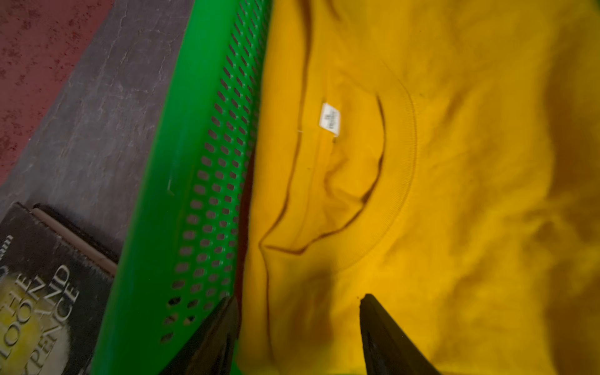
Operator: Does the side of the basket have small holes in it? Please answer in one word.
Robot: Yes
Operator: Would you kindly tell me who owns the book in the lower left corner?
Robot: I'm afraid the photo doesn't show who owns the book.
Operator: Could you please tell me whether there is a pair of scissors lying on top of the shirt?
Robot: No, there are no scissors on the shirt.
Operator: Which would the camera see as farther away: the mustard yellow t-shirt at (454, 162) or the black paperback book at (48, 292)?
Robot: The black paperback book
